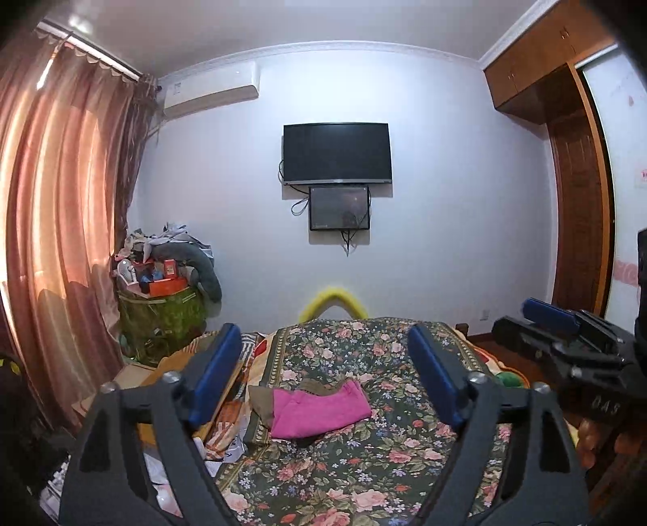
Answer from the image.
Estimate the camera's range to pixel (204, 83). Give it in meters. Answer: 1.42
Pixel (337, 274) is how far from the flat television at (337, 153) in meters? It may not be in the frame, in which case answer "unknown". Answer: 0.84
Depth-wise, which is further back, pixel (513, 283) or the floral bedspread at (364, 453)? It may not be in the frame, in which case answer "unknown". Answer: pixel (513, 283)
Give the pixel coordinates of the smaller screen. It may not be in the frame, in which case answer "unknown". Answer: (340, 207)
